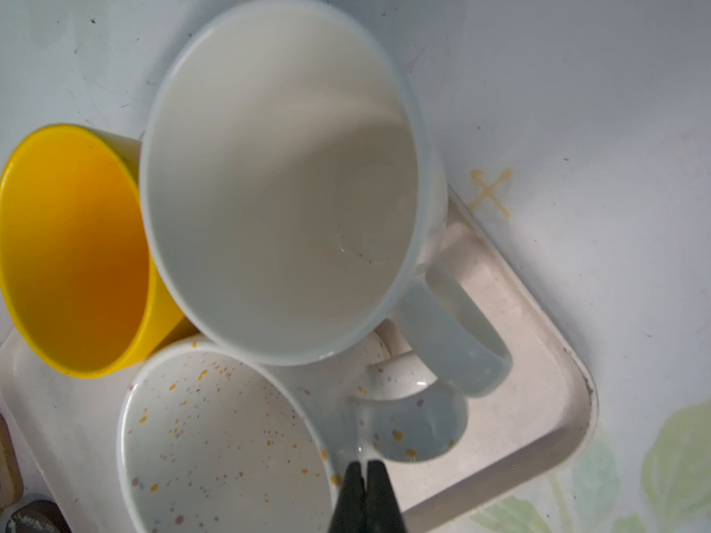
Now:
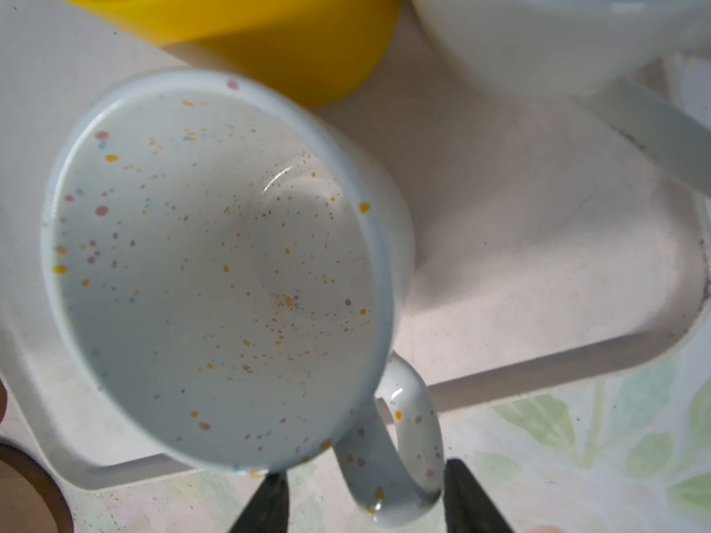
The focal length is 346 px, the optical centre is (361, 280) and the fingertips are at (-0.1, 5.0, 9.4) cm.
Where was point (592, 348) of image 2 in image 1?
[529, 449]
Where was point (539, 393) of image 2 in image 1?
[504, 496]
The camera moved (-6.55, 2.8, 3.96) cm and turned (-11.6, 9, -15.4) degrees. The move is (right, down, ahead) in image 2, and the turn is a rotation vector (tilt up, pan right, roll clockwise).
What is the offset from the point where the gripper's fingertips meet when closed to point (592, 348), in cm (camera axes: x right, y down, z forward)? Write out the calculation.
Match in image 1: (529, 449)
Lens distortion: small
Corrected for the turn = (529, 449) rotated by (11.6, -9, 15.4) degrees = (422, 390)
Shift in x = 422 - 592 = -170 px
Pixels from centre = 422 - 361 = 61 px
Depth = (focal length * move right - pixels from centre * move ahead) / shift = (346 * (-6.55) - 61 * 3.96) / (-170) = (-2266.3 - 241.56) / (-170) = -2507.86 / (-170) = 14.8 cm
Right of the camera: about 9.9 cm
Down from the camera: about 2.7 cm
From the fingertips = (right, down, depth) - fingertips = (9.9, 2.7, 14.8) - (-0.1, 5.0, 9.4) = (10.0, -2.3, 5.4) cm
Between the fingers? no
